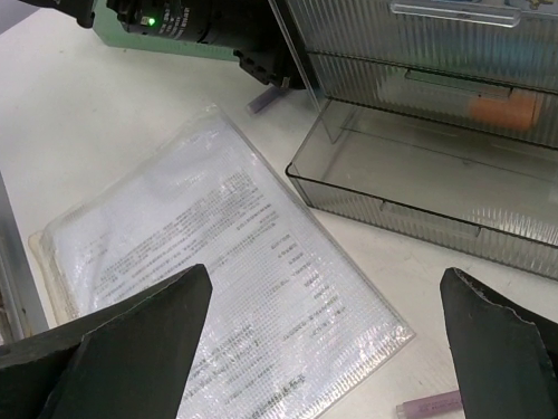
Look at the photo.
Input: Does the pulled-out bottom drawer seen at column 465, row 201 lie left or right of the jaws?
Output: right
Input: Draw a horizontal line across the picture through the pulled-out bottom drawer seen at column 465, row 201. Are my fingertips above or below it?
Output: below
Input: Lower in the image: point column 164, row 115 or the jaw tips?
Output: the jaw tips
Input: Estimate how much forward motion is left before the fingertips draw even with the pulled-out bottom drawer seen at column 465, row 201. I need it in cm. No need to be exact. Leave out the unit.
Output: 16
